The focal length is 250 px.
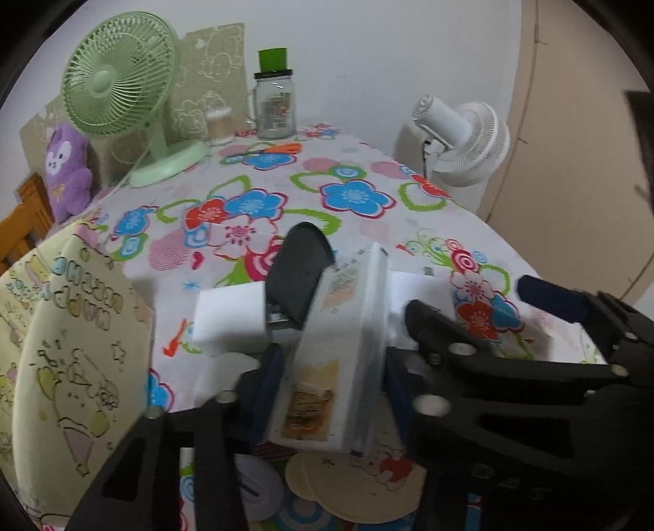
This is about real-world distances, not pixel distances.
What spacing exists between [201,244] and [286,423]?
7.36 inches

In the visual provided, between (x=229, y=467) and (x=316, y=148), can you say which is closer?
(x=229, y=467)

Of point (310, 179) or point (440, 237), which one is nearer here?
point (440, 237)

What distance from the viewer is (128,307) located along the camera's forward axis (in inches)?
4.94

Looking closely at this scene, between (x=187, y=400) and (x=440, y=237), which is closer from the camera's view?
(x=187, y=400)

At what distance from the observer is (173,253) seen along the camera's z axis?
21.0 centimetres

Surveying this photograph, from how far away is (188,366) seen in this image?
0.461ft

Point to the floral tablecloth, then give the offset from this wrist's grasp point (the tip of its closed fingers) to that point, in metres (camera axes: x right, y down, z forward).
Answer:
(351,196), offset (0.025, -0.135, 0.140)

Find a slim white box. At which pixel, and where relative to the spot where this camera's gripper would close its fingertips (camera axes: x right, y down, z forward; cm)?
[339, 347], offset (0.4, -0.8, -2.3)

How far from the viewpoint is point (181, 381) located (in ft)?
0.44

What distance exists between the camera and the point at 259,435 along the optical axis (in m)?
0.07

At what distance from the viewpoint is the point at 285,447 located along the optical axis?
4.45 inches

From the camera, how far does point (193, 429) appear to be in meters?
0.06

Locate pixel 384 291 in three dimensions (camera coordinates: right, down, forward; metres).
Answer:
(0.029, 0.003, 0.131)

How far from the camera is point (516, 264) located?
20.8cm

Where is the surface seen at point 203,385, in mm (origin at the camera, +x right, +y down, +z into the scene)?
(-68, 54, 117)

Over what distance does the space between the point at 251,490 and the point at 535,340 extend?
22.3cm

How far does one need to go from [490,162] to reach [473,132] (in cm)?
10.2

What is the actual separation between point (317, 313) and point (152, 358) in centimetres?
12.6
